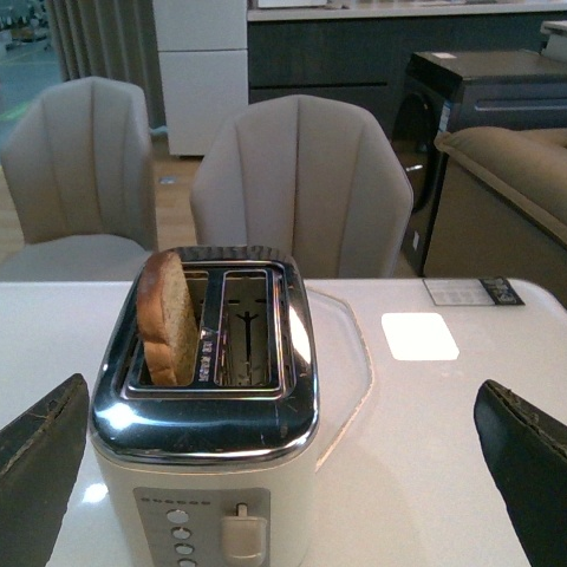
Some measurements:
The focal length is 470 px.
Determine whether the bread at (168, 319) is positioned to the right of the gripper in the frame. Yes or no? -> no
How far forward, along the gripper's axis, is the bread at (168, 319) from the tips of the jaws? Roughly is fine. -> 8 in
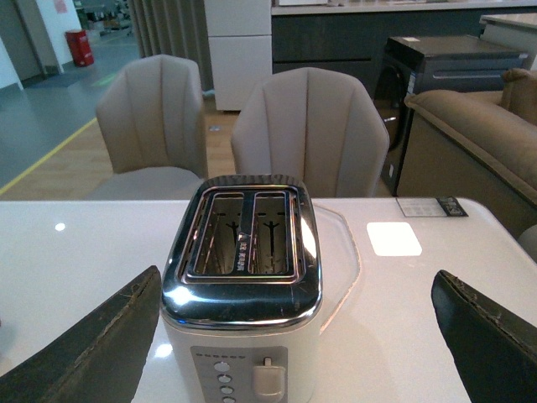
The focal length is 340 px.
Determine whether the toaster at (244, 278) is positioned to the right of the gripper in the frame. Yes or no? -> no
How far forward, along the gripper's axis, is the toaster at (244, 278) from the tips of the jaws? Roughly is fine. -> 6 in
